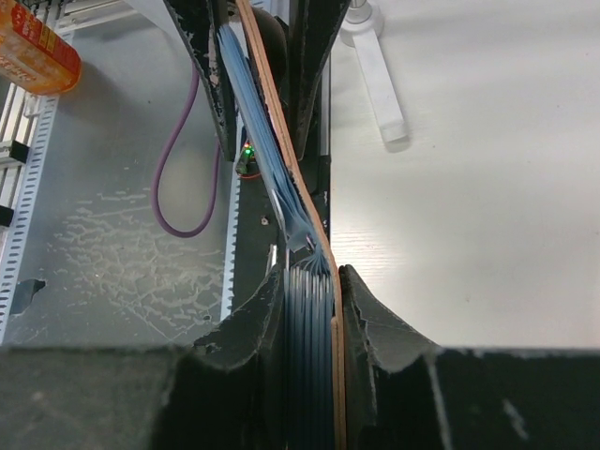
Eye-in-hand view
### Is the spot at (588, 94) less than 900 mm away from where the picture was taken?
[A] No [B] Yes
B

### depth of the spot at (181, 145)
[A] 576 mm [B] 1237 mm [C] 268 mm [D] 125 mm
A

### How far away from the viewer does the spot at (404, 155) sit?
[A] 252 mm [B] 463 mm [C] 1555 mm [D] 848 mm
B

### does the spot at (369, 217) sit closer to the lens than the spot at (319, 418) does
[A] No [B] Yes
A

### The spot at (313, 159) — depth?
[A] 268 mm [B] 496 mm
B

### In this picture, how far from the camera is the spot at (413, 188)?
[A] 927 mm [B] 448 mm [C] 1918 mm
B

